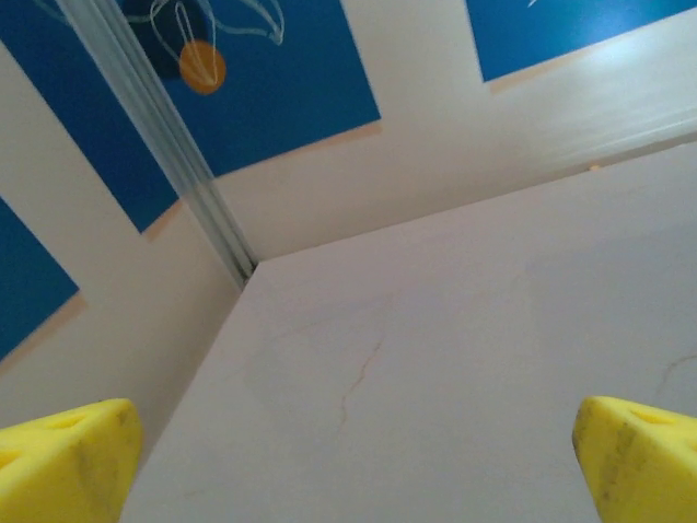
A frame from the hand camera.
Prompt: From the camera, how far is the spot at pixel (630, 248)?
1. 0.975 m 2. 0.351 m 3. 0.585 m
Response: 2. 0.351 m

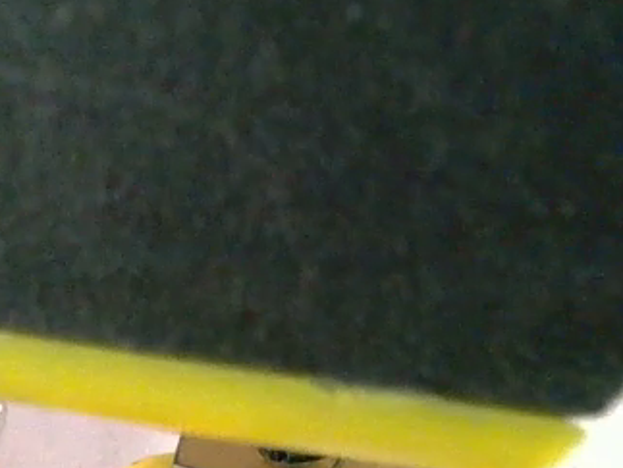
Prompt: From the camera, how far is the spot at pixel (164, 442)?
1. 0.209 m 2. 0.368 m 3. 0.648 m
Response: 1. 0.209 m

